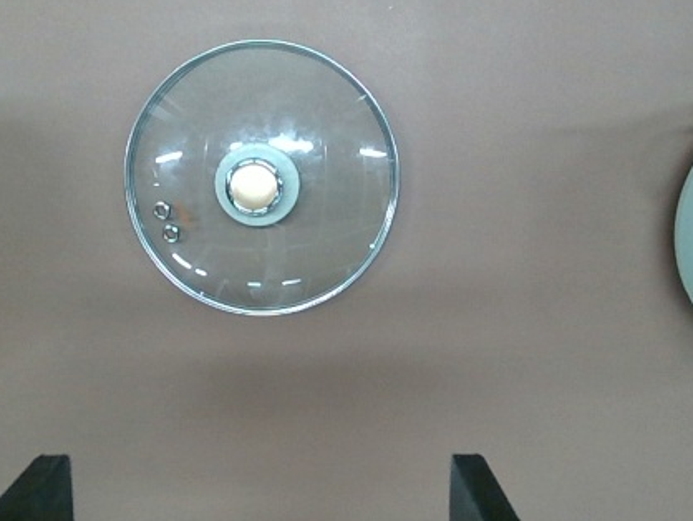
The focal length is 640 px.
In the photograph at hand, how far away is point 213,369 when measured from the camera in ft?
1.92

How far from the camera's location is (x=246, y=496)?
23.94 inches

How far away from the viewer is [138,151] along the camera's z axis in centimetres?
54.7

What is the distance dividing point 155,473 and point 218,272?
0.20 metres

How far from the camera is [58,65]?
53.3cm

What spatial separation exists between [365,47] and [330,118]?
0.07 meters

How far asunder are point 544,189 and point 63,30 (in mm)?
441

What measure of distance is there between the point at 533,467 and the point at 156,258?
1.292 ft

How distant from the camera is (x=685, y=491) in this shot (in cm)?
62.6

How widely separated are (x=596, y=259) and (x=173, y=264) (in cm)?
37.6

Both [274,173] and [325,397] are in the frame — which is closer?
[274,173]

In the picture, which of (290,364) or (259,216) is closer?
(259,216)

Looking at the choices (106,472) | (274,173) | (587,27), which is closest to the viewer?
(274,173)

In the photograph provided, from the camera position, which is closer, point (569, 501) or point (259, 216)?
point (259, 216)

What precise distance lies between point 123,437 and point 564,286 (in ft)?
1.40

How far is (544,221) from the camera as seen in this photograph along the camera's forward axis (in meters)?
0.58

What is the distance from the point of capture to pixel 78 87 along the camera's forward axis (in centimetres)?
53.7

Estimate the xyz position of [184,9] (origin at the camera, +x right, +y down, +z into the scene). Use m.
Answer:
(-0.139, -0.215, 0.531)

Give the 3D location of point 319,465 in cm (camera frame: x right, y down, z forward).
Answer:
(-2.6, 19.0, 60.6)

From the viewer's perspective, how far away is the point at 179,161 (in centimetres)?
55.1

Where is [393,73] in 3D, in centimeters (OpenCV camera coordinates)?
(4.0, -16.1, 54.9)

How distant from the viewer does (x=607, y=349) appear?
0.60 metres

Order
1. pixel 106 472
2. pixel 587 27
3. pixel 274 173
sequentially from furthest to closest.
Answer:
pixel 106 472 → pixel 587 27 → pixel 274 173
